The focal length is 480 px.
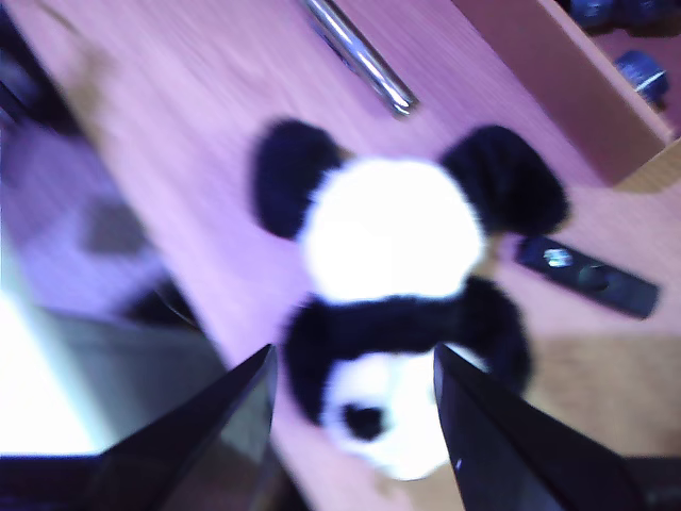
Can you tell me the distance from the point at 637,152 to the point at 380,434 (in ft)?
0.56

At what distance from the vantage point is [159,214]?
0.30m

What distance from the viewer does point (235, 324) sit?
0.923 ft

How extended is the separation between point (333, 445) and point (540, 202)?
6.59 inches

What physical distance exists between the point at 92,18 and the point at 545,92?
0.970ft

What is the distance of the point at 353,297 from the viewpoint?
0.722 ft

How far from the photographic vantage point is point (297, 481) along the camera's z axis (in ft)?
0.87

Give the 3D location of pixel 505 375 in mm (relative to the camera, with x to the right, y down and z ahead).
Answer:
(76, 57, 231)

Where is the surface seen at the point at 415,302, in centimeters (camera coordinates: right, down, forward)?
(3.0, 2.1, 21.3)

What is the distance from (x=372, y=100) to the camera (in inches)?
11.39

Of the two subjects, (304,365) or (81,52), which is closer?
(304,365)

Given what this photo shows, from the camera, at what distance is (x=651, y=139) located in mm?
205

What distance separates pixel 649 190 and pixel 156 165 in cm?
28.4

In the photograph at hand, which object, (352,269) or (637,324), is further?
(637,324)

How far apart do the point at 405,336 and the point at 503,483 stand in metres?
0.13

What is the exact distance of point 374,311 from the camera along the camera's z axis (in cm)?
21.8

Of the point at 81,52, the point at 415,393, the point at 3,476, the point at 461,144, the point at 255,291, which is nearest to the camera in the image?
the point at 3,476

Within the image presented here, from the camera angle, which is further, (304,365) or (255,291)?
(255,291)

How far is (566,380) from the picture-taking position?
25.2 centimetres

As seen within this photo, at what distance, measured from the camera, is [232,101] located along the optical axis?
0.995ft

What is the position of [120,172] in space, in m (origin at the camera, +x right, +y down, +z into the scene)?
(-0.143, -0.052, 0.307)

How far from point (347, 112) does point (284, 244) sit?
88 mm

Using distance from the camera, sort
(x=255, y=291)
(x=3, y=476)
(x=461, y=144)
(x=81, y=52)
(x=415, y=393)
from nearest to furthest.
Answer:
1. (x=3, y=476)
2. (x=415, y=393)
3. (x=461, y=144)
4. (x=255, y=291)
5. (x=81, y=52)
